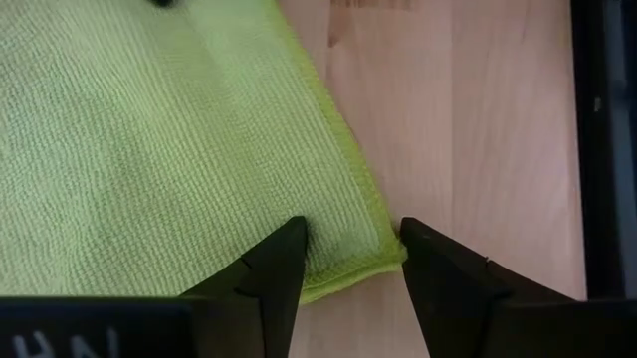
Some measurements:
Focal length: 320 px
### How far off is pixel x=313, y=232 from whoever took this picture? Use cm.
10 centimetres

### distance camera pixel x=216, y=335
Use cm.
4 centimetres

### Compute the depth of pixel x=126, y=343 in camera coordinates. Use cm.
4 centimetres

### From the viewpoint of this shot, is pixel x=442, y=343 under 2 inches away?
no

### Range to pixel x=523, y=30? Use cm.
11 centimetres

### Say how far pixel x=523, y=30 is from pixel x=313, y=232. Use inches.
4 inches

